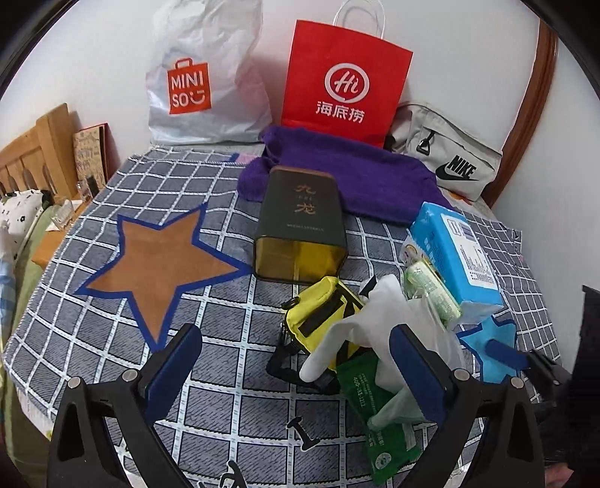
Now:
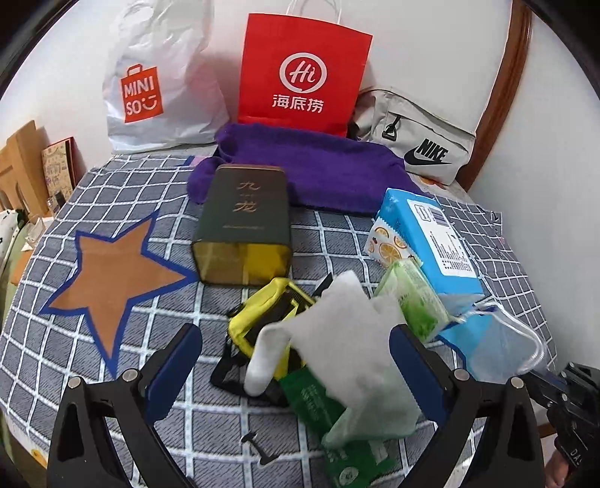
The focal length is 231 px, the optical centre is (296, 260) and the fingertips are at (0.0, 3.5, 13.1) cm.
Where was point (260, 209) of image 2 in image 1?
[319, 212]
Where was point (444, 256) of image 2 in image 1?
[471, 268]
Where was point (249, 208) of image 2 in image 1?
[309, 211]
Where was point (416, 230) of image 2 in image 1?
[448, 243]
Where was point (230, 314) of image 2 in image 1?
[286, 307]
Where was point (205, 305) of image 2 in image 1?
[257, 297]
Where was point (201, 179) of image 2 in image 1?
[252, 177]
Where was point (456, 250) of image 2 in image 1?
[481, 264]
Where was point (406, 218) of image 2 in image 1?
[440, 231]
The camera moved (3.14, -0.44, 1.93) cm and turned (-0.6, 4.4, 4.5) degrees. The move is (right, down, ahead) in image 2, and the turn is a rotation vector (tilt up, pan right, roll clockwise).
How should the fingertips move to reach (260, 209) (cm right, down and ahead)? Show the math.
In image 1: (319, 212)
Lens distortion: small
Without the rotation = (319, 212) rotated by (0.6, -4.4, -4.5) degrees = (297, 209)
Parallax in x = 297 - 260 = 37 px
Pixels from centre = 297 - 296 = 1 px
Depth = (focal length * move right - pixels from centre * move ahead) / parallax = (231 * 3.14 - 1 * 1.93) / 37 = (725.34 - 1.93) / 37 = 723.41 / 37 = 19.6 cm
Right of the camera = (x - centre x) * depth / focal length = (260 - 296) * 19.6 / 231 = -3.1 cm
Down from the camera = (y - centre y) * depth / focal length = (209 - 260) * 19.6 / 231 = -4.3 cm
Offset = (right, down, depth) - fingertips = (-3.1, -4.3, 19.6) - (0.0, 3.5, 13.1) = (-3.1, -7.8, 6.5) cm
Is that point where the fingertips would close? no
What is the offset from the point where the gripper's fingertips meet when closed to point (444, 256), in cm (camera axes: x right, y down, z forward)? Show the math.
In image 1: (471, 268)
Lens distortion: too large to triangulate
Estimated depth: about 20.6 cm
Right of the camera: about 15.5 cm
Down from the camera: about -0.5 cm
Offset = (right, down, depth) - fingertips = (15.5, -0.5, 20.6) - (0.0, 3.5, 13.1) = (15.5, -4.0, 7.5) cm
Is that point where the fingertips would close? no
